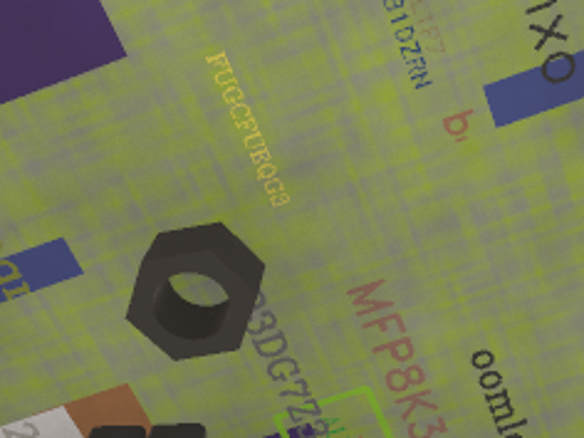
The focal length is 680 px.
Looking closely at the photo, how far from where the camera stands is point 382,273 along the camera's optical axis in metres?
0.203

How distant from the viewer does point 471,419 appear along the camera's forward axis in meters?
0.224

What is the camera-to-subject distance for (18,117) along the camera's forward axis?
0.628 feet

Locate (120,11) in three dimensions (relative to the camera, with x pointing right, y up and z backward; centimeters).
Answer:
(-4.4, 5.4, -17.6)

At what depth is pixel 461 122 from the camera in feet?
0.595

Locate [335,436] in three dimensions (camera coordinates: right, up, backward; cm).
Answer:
(1.5, -7.0, -23.1)

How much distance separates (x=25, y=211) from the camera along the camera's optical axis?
0.204 meters

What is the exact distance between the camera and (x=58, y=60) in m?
0.184

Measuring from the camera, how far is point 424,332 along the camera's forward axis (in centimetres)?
21.1

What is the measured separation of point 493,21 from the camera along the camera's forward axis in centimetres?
16.9
